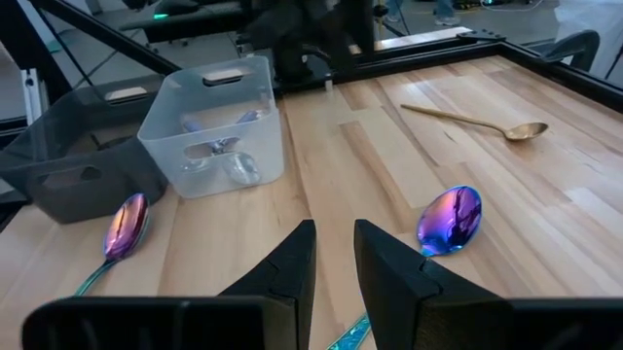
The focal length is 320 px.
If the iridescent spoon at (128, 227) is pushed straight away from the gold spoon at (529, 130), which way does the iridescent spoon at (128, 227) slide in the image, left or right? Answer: left
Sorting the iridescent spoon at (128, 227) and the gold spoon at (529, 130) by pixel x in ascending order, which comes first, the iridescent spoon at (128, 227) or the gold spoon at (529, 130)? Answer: the iridescent spoon
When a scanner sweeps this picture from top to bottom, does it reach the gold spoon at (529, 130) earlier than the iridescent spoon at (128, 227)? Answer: yes
